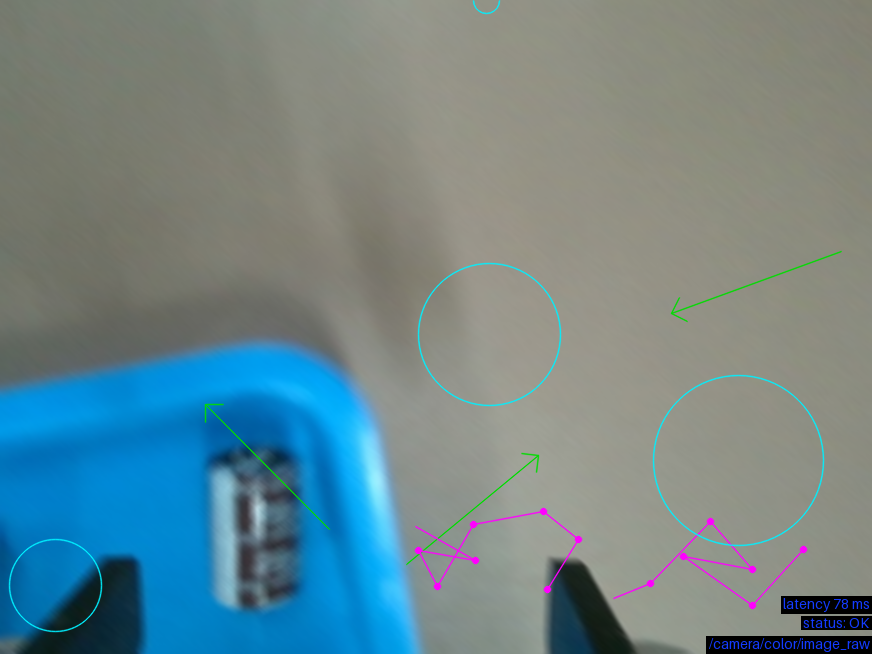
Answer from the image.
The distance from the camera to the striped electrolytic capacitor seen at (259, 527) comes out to 21 cm.
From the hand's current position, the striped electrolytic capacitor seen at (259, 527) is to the left.
